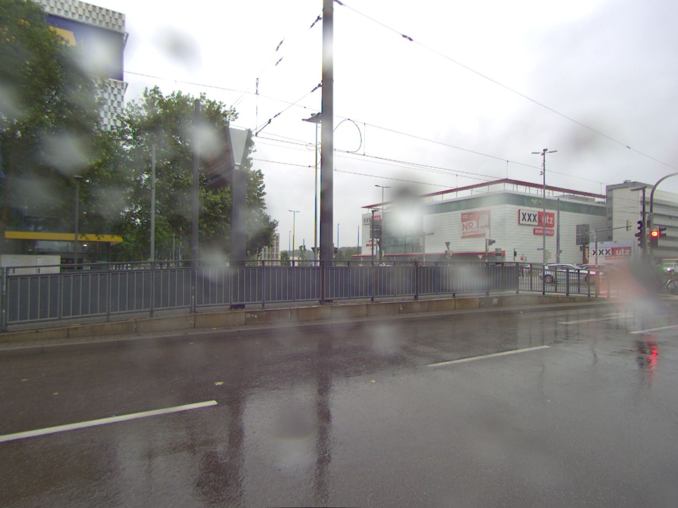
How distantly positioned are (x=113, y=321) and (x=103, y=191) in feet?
87.4

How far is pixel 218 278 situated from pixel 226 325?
893 millimetres

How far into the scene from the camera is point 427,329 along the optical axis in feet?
35.2

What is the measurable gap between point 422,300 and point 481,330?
270cm

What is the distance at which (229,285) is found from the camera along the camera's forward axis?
26.4ft

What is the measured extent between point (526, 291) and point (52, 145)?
30704 millimetres

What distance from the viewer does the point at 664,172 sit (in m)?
20.8

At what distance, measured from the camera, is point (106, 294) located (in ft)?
22.6

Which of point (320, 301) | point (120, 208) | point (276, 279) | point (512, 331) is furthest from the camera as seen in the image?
point (120, 208)

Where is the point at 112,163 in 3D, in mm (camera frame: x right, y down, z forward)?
(-19880, -7659, 35623)

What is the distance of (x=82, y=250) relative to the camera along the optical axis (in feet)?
158

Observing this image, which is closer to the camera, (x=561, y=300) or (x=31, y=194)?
(x=561, y=300)

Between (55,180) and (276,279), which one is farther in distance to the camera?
(55,180)

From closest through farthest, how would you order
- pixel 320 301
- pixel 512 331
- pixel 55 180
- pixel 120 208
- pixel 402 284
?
1. pixel 320 301
2. pixel 402 284
3. pixel 512 331
4. pixel 55 180
5. pixel 120 208

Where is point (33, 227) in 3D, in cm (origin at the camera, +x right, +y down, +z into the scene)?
(-3480, -287, 4560)

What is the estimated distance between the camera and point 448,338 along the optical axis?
11.5 meters

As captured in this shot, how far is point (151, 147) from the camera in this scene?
293 inches

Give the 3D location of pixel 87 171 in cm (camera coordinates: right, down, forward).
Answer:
(-1765, -557, 2834)

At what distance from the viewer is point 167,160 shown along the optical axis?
35114 millimetres

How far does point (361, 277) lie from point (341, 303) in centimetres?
90

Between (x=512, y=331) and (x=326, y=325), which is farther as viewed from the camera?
(x=512, y=331)

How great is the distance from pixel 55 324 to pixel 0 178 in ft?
117

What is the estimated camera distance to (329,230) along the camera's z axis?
975cm
